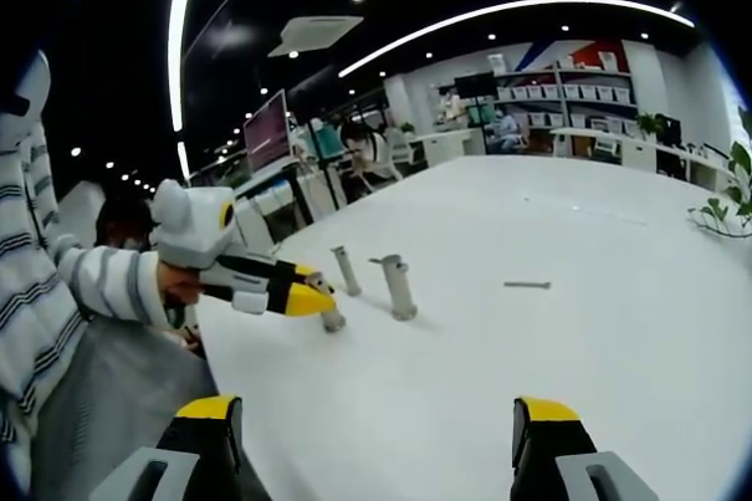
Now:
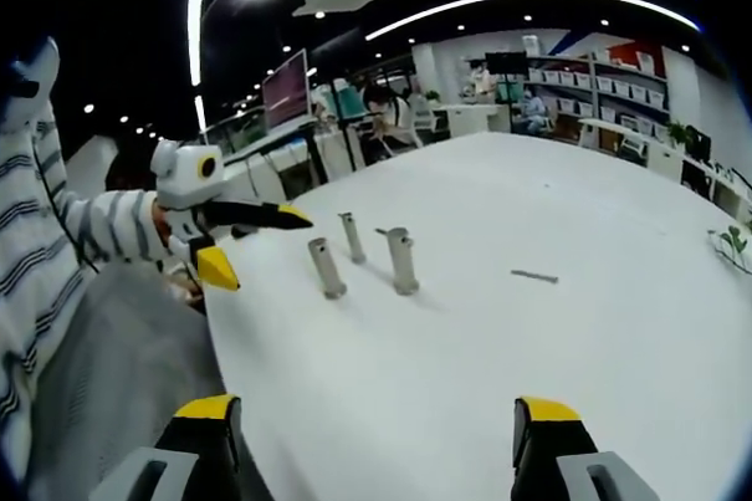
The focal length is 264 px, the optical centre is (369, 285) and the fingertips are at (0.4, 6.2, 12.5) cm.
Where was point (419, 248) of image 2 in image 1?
[412, 274]
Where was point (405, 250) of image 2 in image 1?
[401, 276]
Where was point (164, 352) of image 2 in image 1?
[165, 393]
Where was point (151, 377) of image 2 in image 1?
[150, 421]
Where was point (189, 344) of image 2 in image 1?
[190, 385]
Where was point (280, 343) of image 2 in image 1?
[284, 377]
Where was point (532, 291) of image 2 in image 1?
[524, 300]
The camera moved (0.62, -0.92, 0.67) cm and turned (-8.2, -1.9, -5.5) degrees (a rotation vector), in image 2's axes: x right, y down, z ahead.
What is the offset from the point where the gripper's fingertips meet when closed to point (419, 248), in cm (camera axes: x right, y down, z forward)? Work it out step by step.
Match in image 1: (412, 274)
Lens distortion: small
Without the rotation = (412, 274) rotated by (8.2, 1.9, 5.5) degrees = (424, 240)
Shift in y = 240 − 248 = -8 px, too small to triangulate
Depth ≈ 32.0 cm
Right of the camera ≈ 6.2 cm
Down from the camera ≈ -4.6 cm
Offset = (right, down, depth) − fingertips = (6.2, -4.6, 32.0) − (0.4, 6.2, 12.5) = (5.8, -10.8, 19.5) cm
If I closed now, would that point be between the fingertips? no
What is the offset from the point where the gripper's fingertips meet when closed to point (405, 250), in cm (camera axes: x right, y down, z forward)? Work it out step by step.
Match in image 1: (401, 276)
Lens distortion: small
Without the rotation = (401, 276) rotated by (8.2, 1.9, 5.5) degrees = (413, 241)
Shift in y = 241 − 250 = -9 px, too small to triangulate
Depth ≈ 22.9 cm
Right of the camera = (x − centre x) × depth / focal length = (405 − 369) × 22.9 / 264 = 3.1 cm
Down from the camera = (y − centre y) × depth / focal length = (250 − 285) × 22.9 / 264 = -3.0 cm
Offset = (right, down, depth) − fingertips = (3.1, -3.0, 22.9) − (0.4, 6.2, 12.5) = (2.7, -9.2, 10.4) cm
If I closed now, would that point be between the fingertips? no
